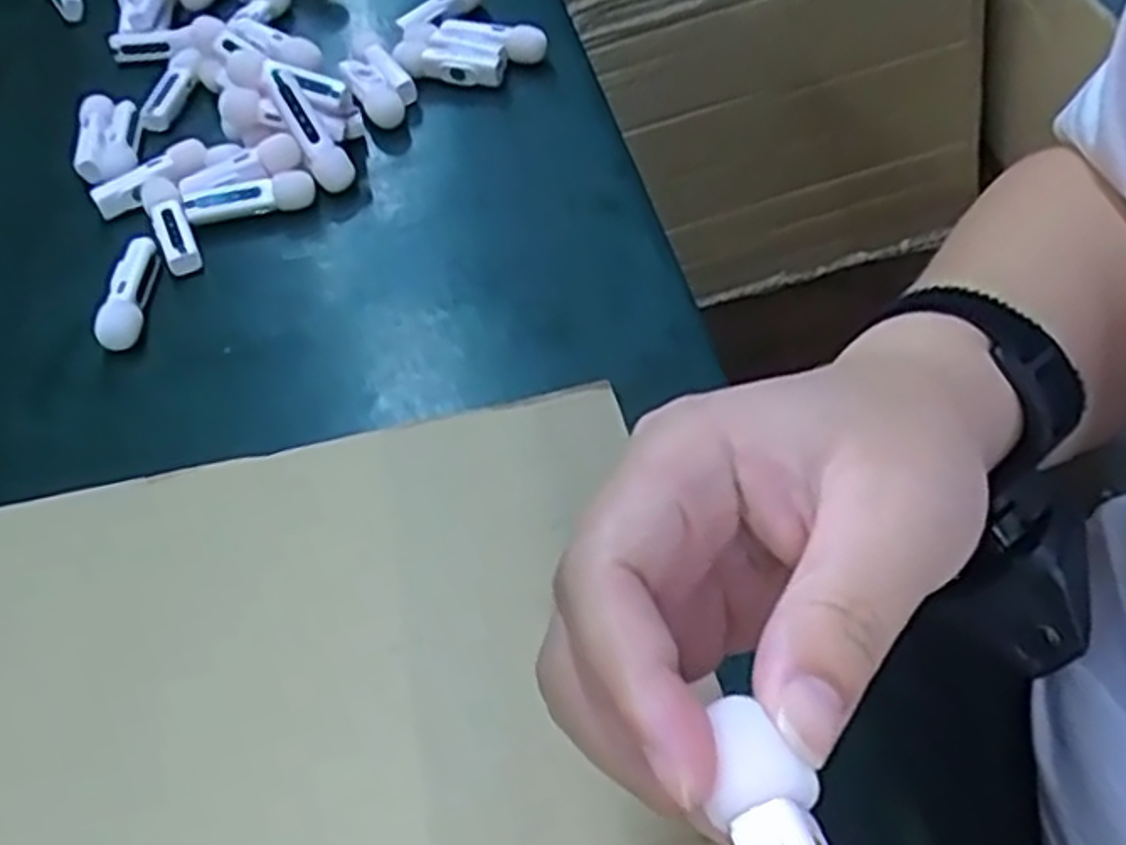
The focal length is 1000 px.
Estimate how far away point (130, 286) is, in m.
0.463
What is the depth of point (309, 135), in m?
0.505
